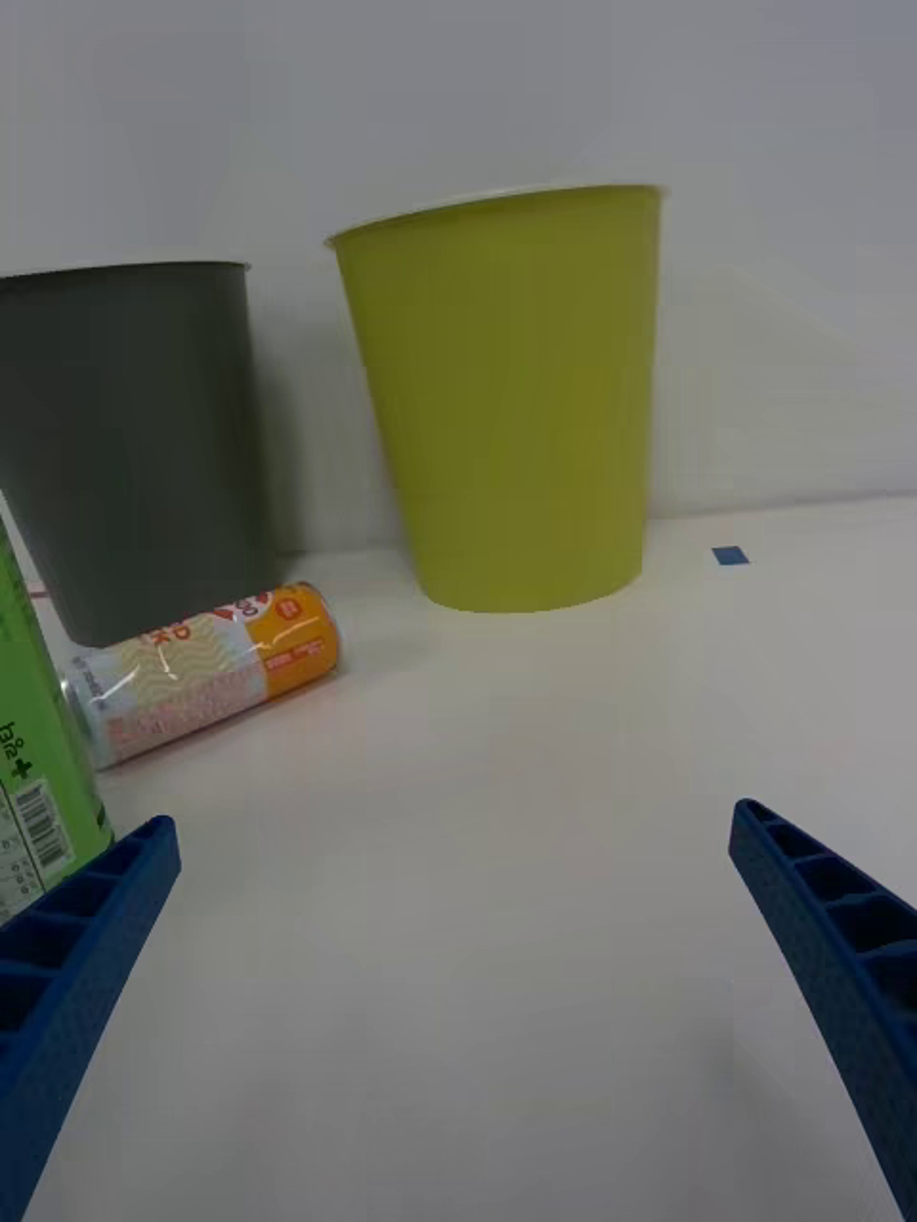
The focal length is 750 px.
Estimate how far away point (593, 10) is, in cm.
48.6
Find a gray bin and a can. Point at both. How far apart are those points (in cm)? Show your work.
Gray bin: pixel (132, 455), depth ≈ 44.8 cm
Can: pixel (176, 680), depth ≈ 35.0 cm
Gap in the image plane ≈ 14.1 cm
Depth gap = 44.8 - 35.0 = 9.8 cm
Straight-line distance = √(gap in the image plane² + depth gap²) = √(14.1² + 9.8²) = 17.2 cm
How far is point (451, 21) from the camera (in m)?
0.493
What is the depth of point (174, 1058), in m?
0.202
